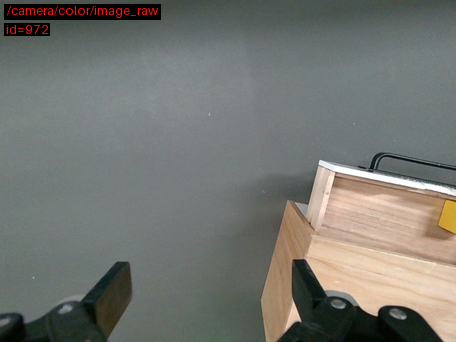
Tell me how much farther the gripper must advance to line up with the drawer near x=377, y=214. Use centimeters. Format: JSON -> {"answer_cm": 31.5}
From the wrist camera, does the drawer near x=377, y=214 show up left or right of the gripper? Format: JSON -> {"answer": "right"}
